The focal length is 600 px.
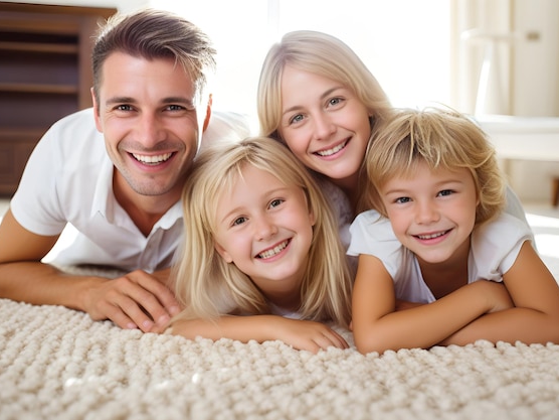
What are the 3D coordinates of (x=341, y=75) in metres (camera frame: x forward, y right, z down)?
(1.22, 0.13, -0.27)

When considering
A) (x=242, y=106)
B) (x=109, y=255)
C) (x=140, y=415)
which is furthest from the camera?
(x=242, y=106)

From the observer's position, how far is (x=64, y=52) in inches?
156

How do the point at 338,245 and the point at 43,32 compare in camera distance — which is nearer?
the point at 338,245

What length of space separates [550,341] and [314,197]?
1.59 ft

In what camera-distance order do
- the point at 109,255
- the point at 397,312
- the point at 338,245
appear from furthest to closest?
the point at 109,255
the point at 338,245
the point at 397,312

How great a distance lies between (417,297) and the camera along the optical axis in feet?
3.80

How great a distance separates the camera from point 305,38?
127cm

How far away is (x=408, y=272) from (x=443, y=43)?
309cm

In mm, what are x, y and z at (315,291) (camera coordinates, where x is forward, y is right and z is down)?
(1160, 69, 157)

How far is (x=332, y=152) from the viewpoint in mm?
1212

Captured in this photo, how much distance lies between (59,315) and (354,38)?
2.96 meters

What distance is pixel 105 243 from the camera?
1.47 meters

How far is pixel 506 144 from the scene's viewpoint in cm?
273

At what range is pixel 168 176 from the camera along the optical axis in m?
1.22

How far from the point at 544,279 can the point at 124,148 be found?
818 mm

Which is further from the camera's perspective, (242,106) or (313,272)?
(242,106)

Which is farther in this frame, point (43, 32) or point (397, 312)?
point (43, 32)

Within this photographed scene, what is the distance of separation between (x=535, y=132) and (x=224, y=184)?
6.45 ft

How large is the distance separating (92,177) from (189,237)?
330mm

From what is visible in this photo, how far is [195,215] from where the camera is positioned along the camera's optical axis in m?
1.15

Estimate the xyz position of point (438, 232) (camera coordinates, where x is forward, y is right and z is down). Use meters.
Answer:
(1.03, 0.27, 0.04)

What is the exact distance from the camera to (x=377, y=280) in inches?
40.3
